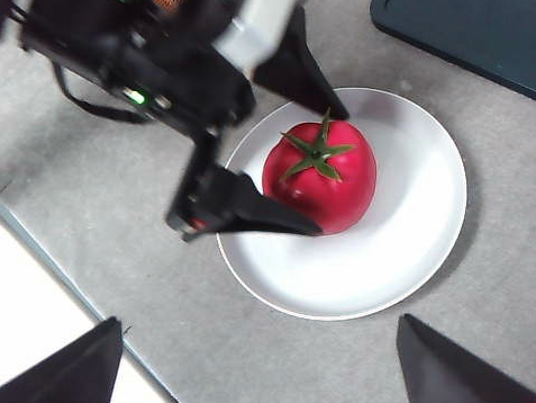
Prompt: What distance is the plate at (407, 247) from the camera at, in millimeters?
Response: 351

Prompt: side-to-side offset of the plate from fingertips
Report lengths in millimeters. Positive means right.
Response: 102

Prompt: In this picture, the tomato is left of the gripper or right?
Response: right

